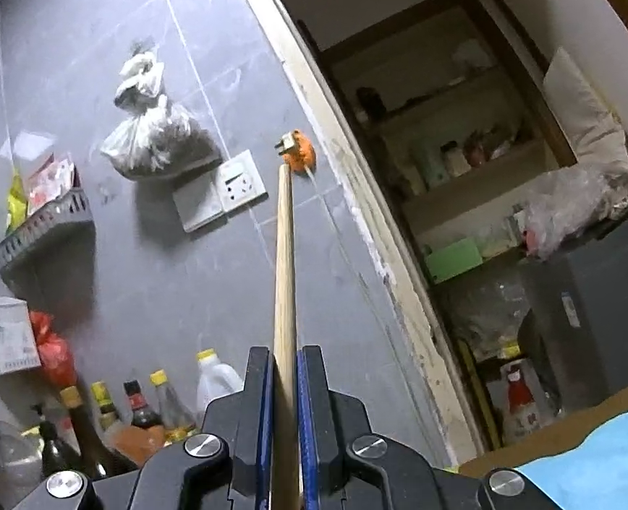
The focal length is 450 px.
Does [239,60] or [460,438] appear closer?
[460,438]

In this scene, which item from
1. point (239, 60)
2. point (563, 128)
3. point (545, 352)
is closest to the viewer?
point (239, 60)

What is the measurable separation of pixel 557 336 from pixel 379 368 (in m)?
0.815

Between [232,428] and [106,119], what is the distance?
93.6 centimetres

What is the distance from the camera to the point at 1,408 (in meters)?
0.686

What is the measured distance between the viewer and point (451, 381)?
2.226 feet

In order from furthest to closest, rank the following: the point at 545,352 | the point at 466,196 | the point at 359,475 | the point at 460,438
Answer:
the point at 466,196 → the point at 545,352 → the point at 460,438 → the point at 359,475

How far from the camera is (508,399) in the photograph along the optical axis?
158.5cm

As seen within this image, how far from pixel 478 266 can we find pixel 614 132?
0.819 metres

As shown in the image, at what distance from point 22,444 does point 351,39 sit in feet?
6.753

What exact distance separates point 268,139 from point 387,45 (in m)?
1.553

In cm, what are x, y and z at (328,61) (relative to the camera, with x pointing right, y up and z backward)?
(8.4, 94.3, -202.5)

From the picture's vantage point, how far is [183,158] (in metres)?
0.738

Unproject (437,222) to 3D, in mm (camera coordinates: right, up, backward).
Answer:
(554, 145, -1942)

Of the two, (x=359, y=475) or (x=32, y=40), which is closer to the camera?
(x=359, y=475)

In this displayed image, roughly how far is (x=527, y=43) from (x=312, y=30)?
100.9 cm

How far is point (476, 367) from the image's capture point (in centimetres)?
177.7

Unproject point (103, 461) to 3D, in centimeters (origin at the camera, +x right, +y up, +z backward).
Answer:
(-34.7, -35.2, -63.0)

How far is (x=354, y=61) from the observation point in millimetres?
2036

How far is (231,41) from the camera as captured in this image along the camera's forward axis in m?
0.778

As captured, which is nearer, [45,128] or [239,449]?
[239,449]

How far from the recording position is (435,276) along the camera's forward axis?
5.834ft

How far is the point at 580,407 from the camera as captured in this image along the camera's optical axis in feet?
3.988
